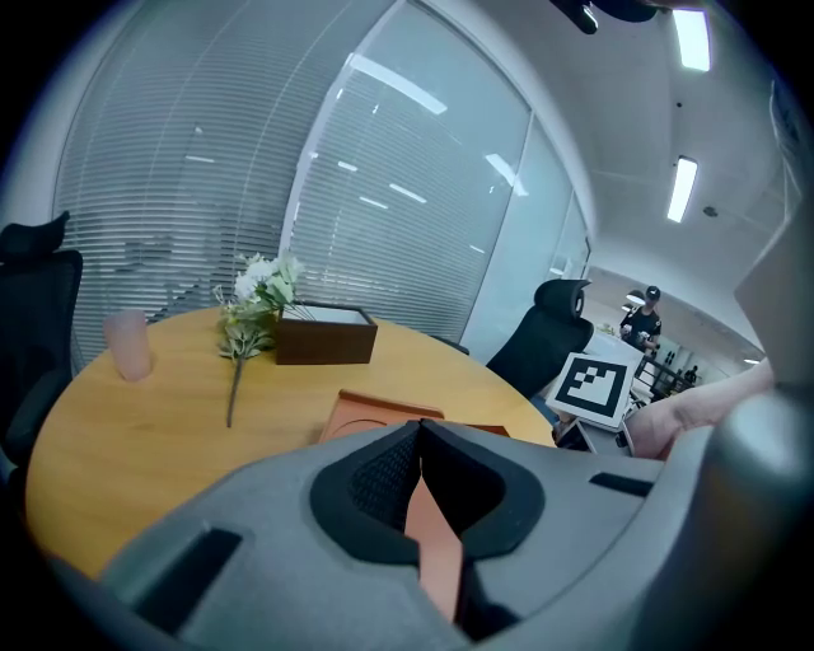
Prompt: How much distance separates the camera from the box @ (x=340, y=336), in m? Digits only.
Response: 0.371

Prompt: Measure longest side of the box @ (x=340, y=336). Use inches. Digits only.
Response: 7.7

